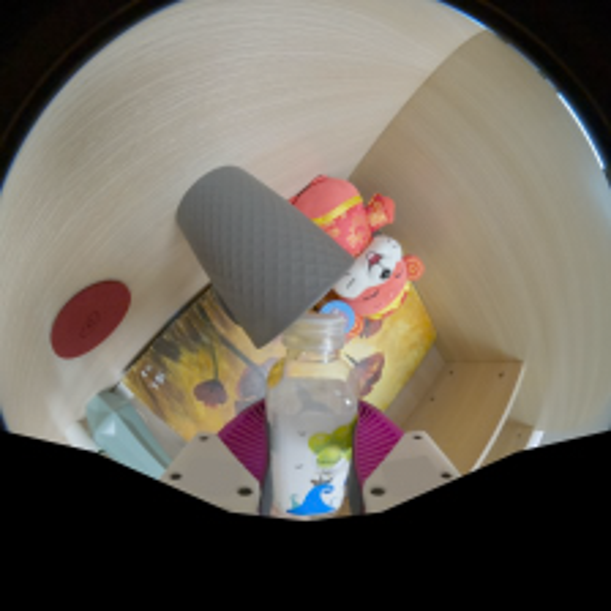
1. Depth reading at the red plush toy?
28.9 centimetres
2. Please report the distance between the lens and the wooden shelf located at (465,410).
37.4 centimetres
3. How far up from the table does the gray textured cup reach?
10.0 centimetres
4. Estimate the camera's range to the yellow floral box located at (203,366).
30.4 centimetres
